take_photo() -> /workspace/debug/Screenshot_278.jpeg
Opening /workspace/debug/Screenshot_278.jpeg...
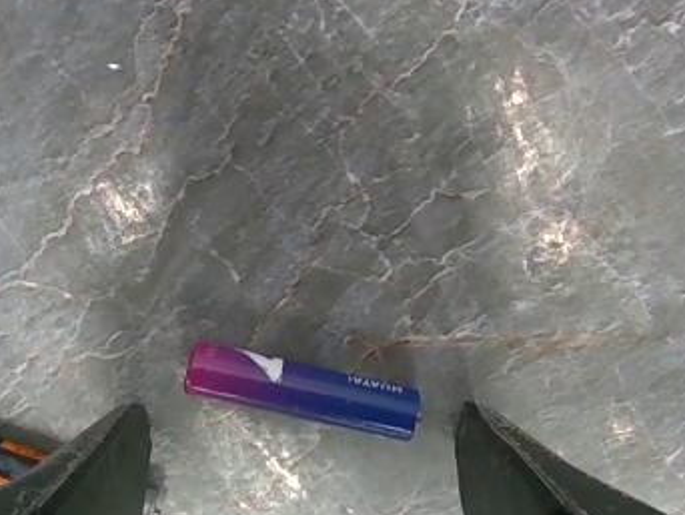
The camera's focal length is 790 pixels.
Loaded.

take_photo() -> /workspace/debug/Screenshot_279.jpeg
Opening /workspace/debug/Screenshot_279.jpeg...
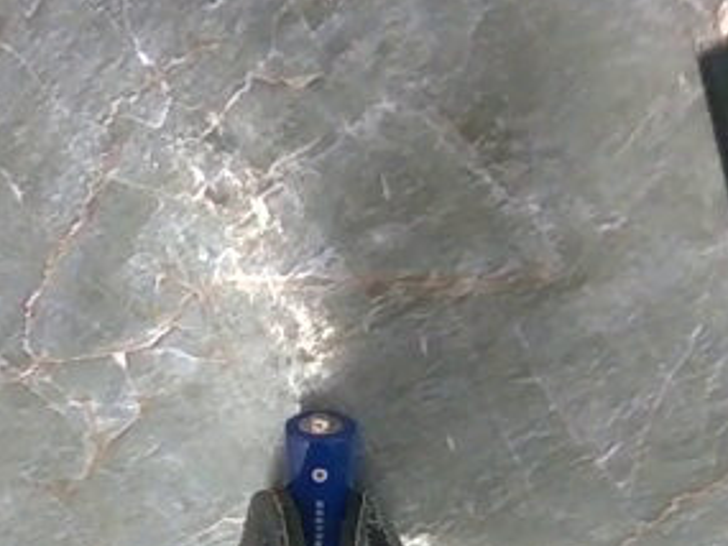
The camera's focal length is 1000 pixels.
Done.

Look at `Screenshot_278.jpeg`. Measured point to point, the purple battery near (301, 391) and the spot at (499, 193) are 5.0 cm apart.
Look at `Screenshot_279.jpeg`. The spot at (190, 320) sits 14.5 cm from the camera.
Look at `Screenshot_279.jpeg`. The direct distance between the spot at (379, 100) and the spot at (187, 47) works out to 2.6 cm.
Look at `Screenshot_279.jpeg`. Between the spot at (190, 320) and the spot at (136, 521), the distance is 3.7 cm.
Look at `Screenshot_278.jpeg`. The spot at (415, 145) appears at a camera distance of 13.7 cm.
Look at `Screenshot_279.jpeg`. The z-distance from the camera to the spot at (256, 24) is 13.2 cm.
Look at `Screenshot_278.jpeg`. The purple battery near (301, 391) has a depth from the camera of 14.2 cm.
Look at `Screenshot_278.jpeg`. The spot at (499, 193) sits 13.9 cm from the camera.
